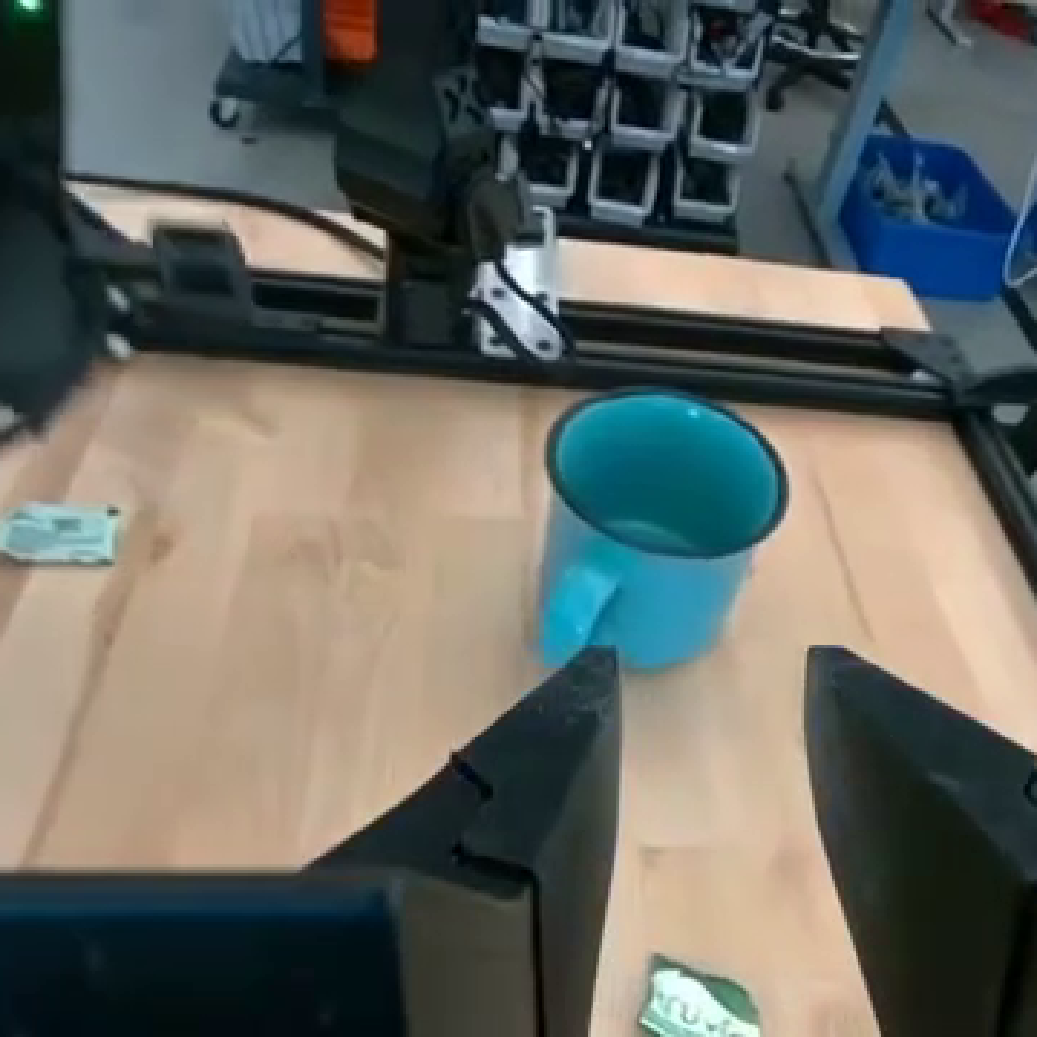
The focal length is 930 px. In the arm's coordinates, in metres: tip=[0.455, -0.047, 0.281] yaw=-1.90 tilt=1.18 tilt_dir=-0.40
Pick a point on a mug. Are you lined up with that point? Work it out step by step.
Mug: pixel (666, 473)
Where the gripper would land if it went straight down: below the image
Gap right in the image: about 0.048 m
Gap up in the image: about 0.293 m
Image right, in the arm's axes = (cos(yaw), sin(yaw)) = (cos(-1.90), sin(-1.90)) = (-0.323, -0.946)
Image up, in the arm's axes = (-sin(yaw), cos(yaw)) = (0.946, -0.323)
Move = gap right * image right + gap up * image up = 0.048 * (-0.323, -0.946) + 0.293 * (0.946, -0.323) = (0.262, -0.140) m
New position = tip + move = (0.455, -0.047) + (0.262, -0.140) = (0.717, -0.187) m
Distance to move = sqrt(0.262^2 + (-0.140)^2) = 0.297 m
Lined up (within 0.02 m)? 0.297 >= 0.02, so no
